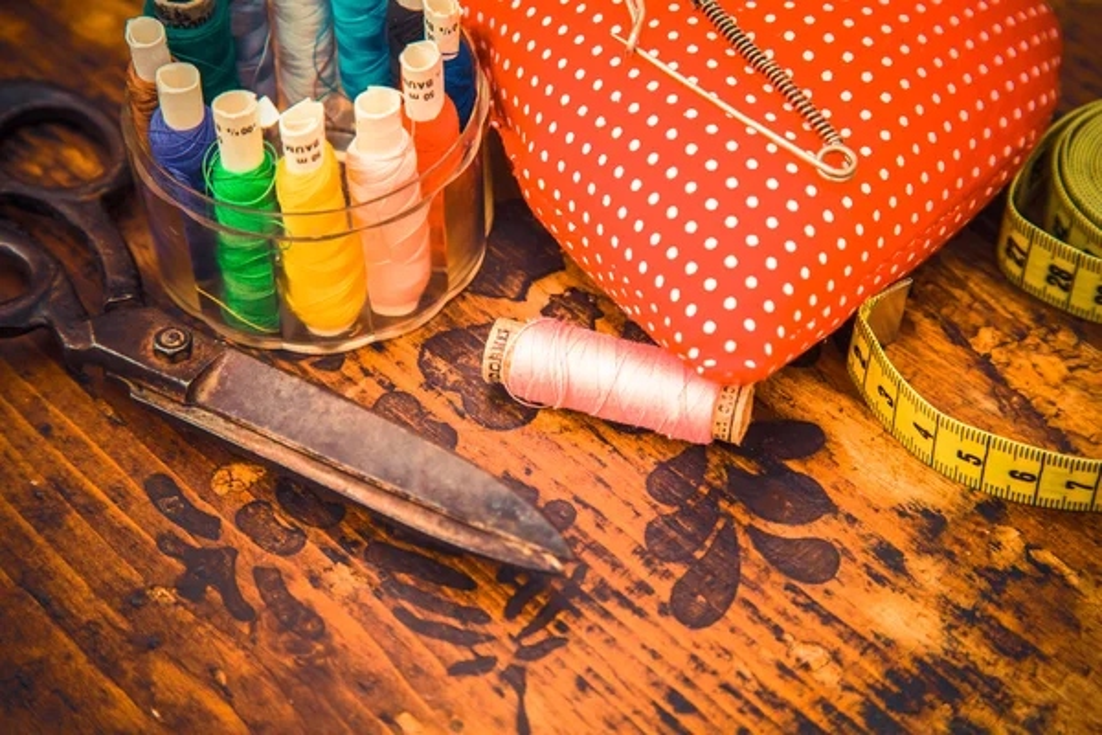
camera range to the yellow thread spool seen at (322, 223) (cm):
36
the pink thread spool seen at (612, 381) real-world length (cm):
5
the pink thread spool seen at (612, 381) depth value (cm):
36
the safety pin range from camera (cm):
36
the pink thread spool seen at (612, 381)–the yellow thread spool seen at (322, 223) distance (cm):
6
